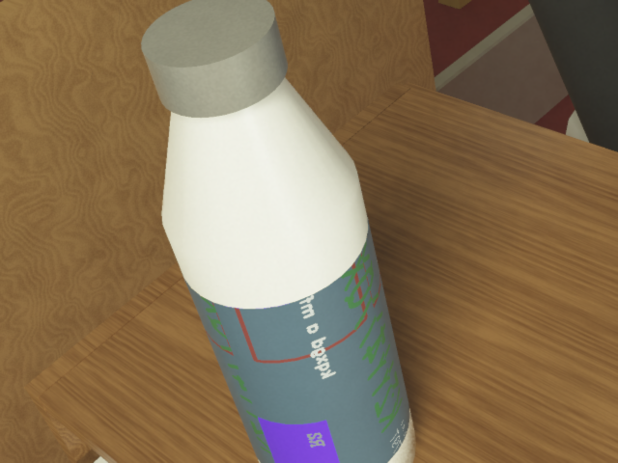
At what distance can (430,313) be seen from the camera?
0.353 m

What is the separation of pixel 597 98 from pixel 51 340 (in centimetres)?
47.6

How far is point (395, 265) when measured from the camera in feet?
1.229

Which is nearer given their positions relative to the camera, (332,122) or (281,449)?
(281,449)

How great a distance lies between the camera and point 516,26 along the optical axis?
5.944 feet

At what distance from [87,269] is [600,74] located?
1.441ft

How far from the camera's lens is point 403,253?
0.379 metres

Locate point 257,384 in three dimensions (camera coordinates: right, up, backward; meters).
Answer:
(-0.014, -0.040, -0.262)

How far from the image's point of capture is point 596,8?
573 millimetres

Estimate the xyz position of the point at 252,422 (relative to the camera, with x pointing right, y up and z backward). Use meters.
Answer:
(-0.016, -0.053, -0.280)

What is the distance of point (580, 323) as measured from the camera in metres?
0.336

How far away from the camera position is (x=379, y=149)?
429mm

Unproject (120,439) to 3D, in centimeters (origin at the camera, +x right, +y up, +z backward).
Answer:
(-6.4, -7.1, -34.0)

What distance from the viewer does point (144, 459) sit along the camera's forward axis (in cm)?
33.1

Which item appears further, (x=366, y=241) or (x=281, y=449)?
(x=281, y=449)

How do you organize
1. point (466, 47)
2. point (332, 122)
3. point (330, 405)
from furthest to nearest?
point (466, 47)
point (332, 122)
point (330, 405)

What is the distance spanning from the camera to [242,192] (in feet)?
0.733

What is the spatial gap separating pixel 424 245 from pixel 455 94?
55.72 inches

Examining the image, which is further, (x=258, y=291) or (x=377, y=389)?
(x=377, y=389)

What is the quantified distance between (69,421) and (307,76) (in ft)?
2.001

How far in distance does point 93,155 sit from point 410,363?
19.76 inches

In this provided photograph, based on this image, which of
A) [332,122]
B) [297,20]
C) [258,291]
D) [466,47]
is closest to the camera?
[258,291]

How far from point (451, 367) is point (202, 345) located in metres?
0.092
